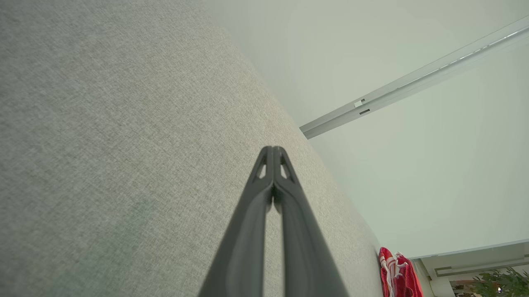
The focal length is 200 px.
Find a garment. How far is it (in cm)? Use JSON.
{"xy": [399, 276], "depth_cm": 46.4}
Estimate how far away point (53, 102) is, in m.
0.118
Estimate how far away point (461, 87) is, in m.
0.596
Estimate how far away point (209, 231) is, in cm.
16.9
